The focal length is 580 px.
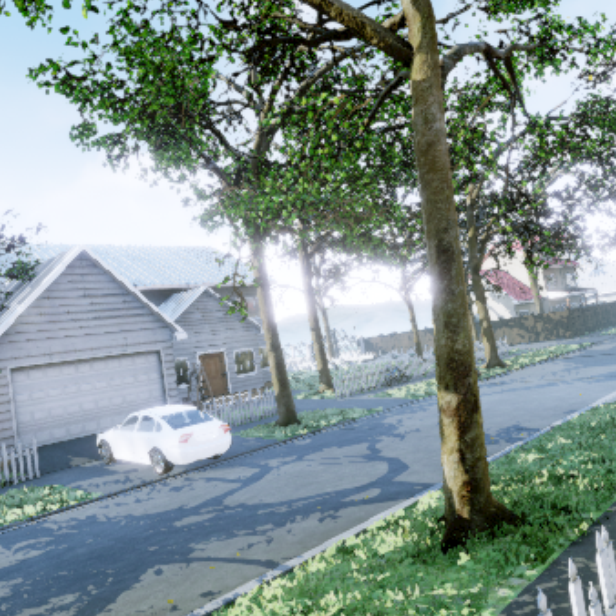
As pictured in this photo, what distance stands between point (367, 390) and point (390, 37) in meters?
19.6

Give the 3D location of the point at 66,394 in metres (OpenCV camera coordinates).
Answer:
(-7.58, 2.72, 18.66)

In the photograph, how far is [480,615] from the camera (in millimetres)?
4981

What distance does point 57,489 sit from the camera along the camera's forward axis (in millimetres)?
14081

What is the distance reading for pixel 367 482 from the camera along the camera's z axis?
10.6 metres

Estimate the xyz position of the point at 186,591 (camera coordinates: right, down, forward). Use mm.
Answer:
(-1412, 3323, 6942)

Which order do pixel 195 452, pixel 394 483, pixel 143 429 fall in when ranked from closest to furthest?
pixel 394 483, pixel 195 452, pixel 143 429

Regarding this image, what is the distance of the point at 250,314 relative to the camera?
34574 mm

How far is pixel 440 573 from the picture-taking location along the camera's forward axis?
19.3ft

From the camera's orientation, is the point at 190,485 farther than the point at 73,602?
Yes

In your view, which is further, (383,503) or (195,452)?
(195,452)

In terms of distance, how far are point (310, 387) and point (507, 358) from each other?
11.7 m

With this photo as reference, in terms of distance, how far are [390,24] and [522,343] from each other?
42570 mm

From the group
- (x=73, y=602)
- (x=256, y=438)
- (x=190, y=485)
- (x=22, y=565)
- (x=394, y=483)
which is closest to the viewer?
(x=73, y=602)

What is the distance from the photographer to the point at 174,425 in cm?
1470

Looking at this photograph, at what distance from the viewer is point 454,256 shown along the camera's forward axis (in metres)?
7.22

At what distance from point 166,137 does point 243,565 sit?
1431cm

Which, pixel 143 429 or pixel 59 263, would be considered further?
pixel 59 263

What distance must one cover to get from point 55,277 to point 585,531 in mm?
16669

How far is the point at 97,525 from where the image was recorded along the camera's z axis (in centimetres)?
1051

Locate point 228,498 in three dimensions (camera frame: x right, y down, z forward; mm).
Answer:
(-1463, 3548, 10977)

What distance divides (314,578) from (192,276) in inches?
1065

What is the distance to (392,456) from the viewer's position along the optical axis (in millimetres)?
12428
